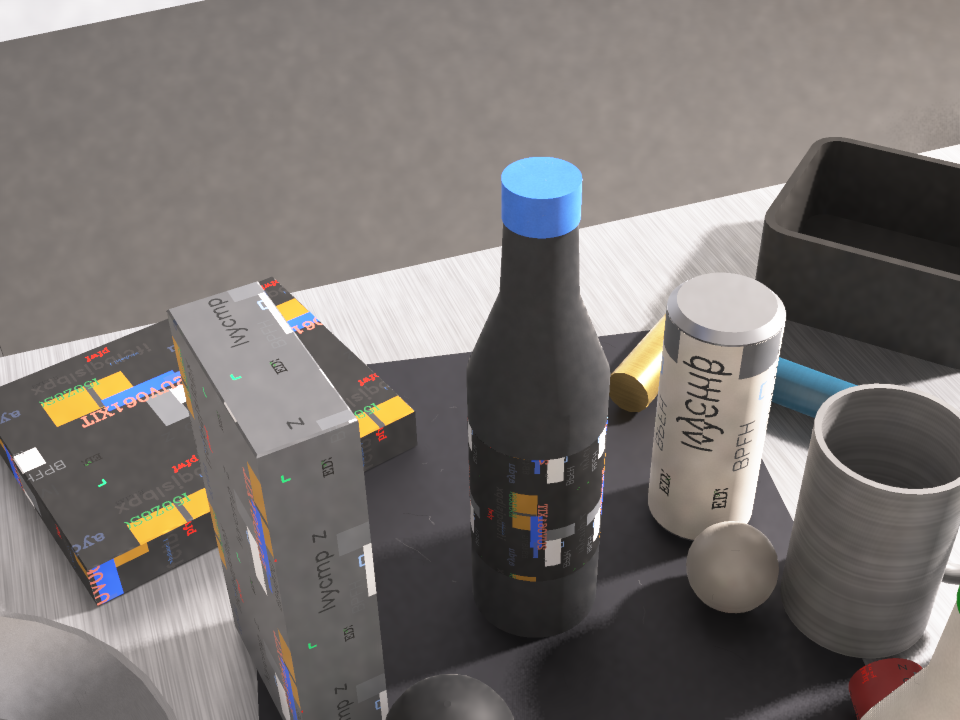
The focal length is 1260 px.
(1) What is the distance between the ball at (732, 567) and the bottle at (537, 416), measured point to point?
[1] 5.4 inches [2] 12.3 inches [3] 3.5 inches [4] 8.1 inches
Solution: [1] 5.4 inches
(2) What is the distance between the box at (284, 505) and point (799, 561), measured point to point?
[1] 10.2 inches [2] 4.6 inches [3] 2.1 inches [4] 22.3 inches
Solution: [1] 10.2 inches
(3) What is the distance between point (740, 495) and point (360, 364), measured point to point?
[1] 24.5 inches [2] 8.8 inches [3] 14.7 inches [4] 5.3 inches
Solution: [2] 8.8 inches
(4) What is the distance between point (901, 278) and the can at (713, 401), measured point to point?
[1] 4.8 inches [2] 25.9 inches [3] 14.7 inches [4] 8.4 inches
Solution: [4] 8.4 inches
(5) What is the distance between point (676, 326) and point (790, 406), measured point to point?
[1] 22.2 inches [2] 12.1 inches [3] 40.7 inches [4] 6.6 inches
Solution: [4] 6.6 inches
